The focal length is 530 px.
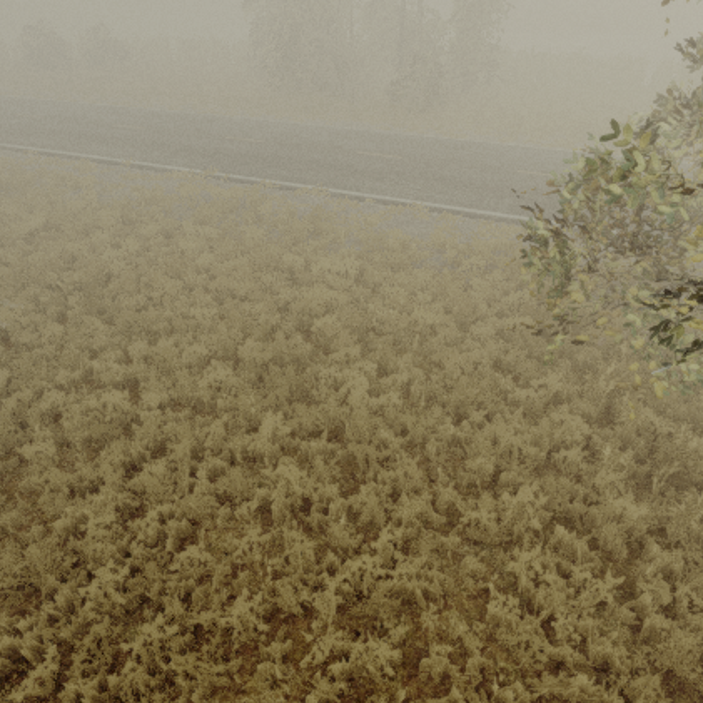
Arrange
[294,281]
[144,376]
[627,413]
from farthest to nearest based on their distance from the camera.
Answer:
1. [294,281]
2. [144,376]
3. [627,413]

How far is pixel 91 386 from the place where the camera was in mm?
9831

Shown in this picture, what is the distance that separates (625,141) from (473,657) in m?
5.39

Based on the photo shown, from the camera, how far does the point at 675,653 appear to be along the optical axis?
5.21m

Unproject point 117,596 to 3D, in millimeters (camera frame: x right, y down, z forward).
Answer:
(-2725, 2872, 6283)

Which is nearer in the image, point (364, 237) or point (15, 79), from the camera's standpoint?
point (364, 237)

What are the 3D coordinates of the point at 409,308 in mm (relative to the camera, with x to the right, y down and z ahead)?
(1243, -909, 11234)

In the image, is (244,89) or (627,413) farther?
(244,89)

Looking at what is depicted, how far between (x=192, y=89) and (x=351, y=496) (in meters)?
30.1

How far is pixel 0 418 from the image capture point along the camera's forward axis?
29.0 ft

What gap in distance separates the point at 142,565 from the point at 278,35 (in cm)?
2753

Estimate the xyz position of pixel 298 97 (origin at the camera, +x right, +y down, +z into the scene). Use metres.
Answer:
(-2.75, -13.23, 28.10)

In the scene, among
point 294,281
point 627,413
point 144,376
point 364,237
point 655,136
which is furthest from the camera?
point 364,237

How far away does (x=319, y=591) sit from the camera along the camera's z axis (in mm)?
6202

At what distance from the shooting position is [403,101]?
1057 inches

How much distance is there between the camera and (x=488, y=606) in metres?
6.07

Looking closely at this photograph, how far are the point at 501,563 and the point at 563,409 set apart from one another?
3073 mm

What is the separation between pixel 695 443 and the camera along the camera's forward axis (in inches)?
301

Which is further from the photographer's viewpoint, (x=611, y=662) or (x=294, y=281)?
(x=294, y=281)

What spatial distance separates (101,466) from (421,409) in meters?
4.98

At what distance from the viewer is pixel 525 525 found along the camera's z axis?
6.92m

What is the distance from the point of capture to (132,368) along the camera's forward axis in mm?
9580
